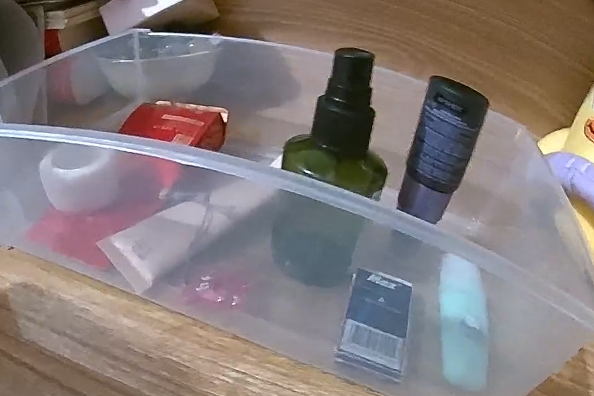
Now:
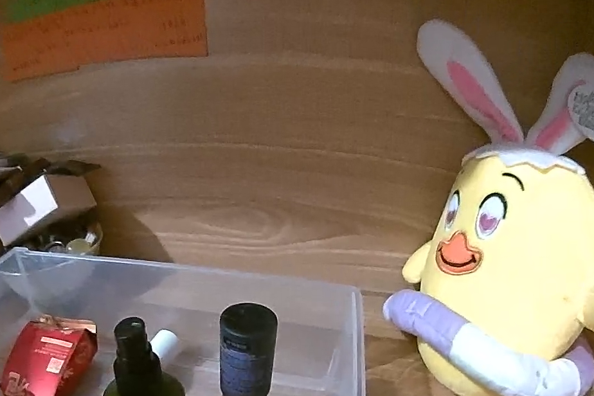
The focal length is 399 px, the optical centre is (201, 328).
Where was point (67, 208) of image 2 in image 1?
[193, 6]
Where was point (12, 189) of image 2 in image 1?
out of view
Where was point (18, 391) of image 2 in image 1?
hidden
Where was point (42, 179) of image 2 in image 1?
out of view
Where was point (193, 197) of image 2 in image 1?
[332, 22]
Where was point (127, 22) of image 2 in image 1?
out of view
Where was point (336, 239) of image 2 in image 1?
hidden
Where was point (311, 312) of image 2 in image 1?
hidden
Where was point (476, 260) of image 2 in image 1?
out of view
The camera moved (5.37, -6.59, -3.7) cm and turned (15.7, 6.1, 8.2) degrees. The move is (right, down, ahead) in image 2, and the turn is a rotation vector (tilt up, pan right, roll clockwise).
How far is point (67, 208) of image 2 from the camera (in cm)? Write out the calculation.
Match in image 1: (193, 6)
Lens distortion: too large to triangulate
Estimated depth ≈ 32.3 cm
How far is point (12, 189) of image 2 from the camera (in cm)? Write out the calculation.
Match in image 1: out of view, so can't triangulate
Estimated depth ≈ 30.2 cm
